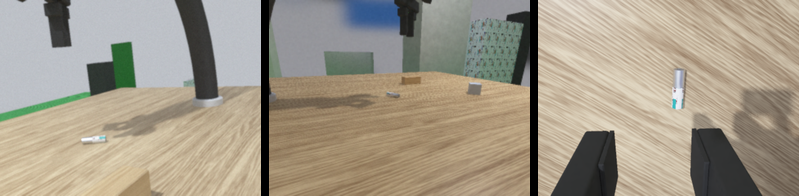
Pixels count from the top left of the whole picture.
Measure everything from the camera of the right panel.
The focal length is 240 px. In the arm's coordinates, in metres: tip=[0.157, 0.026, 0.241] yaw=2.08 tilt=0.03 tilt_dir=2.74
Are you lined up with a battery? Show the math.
Battery: at (678, 88)
Going straight down, the gripper lands at: (647, 65)
Offset right in the picture ≈ 0.037 m
Offset up in the picture ≈ -0.026 m
Picture right, in the arm's axes = (cos(yaw), sin(yaw)) = (cos(2.08), sin(2.08)) = (-0.487, 0.873)
Picture up, in the arm's axes = (-sin(yaw), cos(yaw)) = (-0.873, -0.487)
Move = offset right × picture right + offset up × picture up = 0.037 × (-0.487, 0.873) + (-0.026) × (-0.873, -0.487) = (0.005, 0.045) m
Goal = tip + move = (0.157, 0.026) + (0.005, 0.045) = (0.162, 0.071) m
Distance to move = √(0.005² + 0.045²) = 0.045 m
Lined up (within 0.02 m)? 0.045 ≥ 0.02, so no
